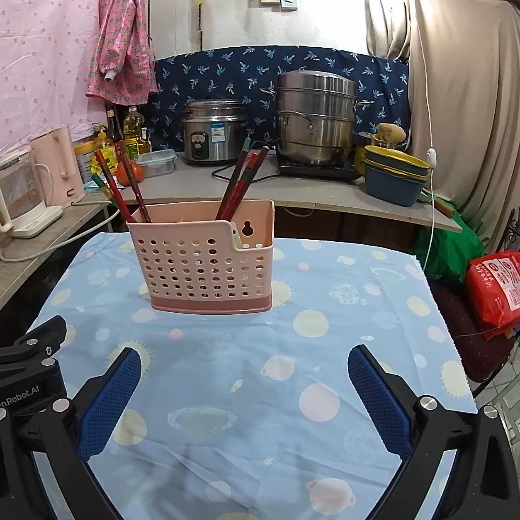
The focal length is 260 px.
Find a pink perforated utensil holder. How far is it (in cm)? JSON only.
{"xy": [202, 266], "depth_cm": 32.5}
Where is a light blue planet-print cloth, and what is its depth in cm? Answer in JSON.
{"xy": [264, 373], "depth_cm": 29.1}
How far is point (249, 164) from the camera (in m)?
0.298
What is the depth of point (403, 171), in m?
0.578
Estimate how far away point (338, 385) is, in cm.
27.1
